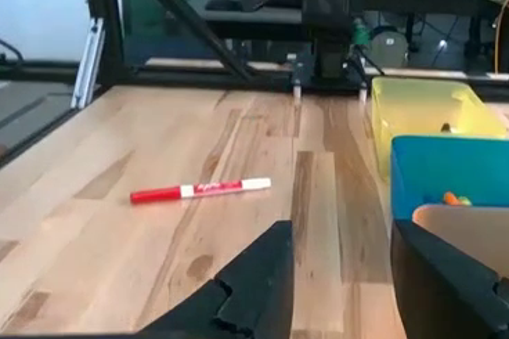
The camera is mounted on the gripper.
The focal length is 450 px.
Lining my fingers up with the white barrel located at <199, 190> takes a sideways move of 12 cm left.
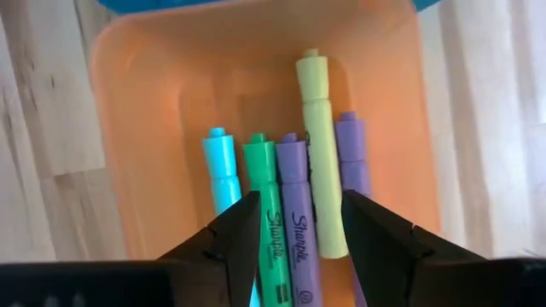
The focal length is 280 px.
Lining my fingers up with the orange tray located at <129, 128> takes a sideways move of 11 cm left.
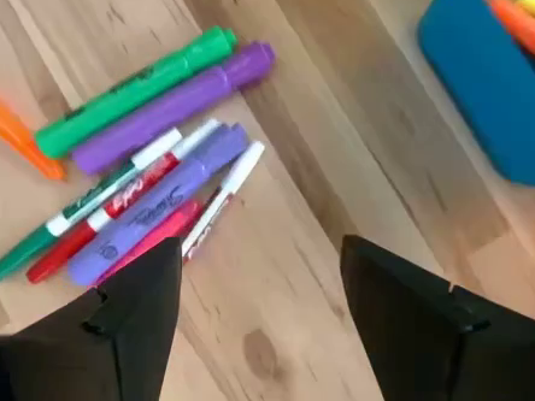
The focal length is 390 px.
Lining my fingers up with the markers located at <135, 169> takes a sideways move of 6 cm left.
